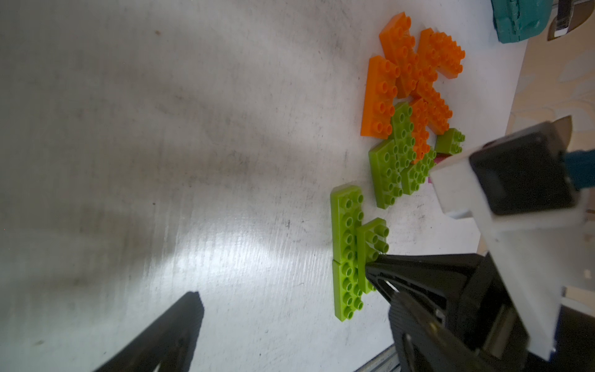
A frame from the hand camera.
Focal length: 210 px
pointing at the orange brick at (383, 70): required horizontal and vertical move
right: 7.5 cm, up: 9.0 cm
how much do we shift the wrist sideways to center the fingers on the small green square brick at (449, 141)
right: 20.6 cm
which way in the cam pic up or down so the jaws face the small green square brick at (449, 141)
up
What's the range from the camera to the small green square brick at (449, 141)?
27.8 cm
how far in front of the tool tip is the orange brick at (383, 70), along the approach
14.0 cm
